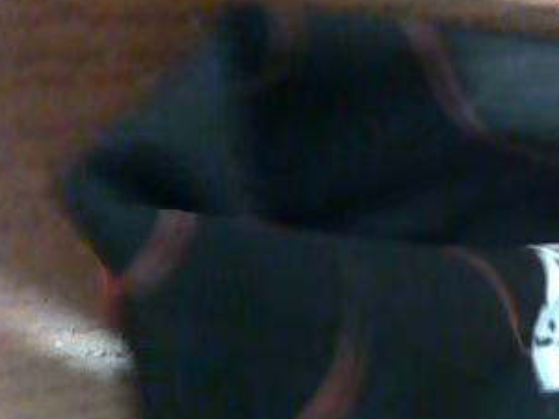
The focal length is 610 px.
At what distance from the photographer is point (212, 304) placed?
75 mm

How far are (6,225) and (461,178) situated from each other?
5.7 cm

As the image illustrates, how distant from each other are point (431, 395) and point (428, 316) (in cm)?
1.1

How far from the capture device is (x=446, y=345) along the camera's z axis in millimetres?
73

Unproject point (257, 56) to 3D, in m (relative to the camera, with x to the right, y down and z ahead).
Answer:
(-0.002, -0.017, 0.071)

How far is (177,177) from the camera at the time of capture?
0.245 feet

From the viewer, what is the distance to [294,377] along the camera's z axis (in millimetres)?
74

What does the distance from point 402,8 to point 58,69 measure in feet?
0.128

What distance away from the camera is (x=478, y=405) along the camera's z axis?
74mm

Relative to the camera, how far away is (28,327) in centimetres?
8.2

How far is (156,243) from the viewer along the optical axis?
7.4cm

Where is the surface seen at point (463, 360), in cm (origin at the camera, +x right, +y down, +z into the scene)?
(2.3, 1.9, 7.4)

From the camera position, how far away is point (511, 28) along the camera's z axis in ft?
0.252

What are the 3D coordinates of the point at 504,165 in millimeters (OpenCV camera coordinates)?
(32, -6, 83)

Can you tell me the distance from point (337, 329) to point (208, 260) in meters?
0.017

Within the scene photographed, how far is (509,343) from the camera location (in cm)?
7.4

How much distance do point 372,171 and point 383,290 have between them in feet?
0.053
